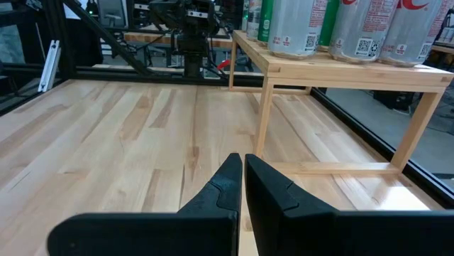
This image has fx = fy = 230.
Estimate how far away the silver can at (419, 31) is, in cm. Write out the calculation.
True size ≈ 5.9 cm
Endpoints: (393, 19), (434, 39)
Apparent size = √((434 - 393)² + (39 - 19)²) = 46 px
Depth = focal length × true size / apparent size = 230 × 5.9 / 46 = 29.5 cm
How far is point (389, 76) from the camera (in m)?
0.294
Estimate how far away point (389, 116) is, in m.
2.791
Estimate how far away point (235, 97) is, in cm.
64.4
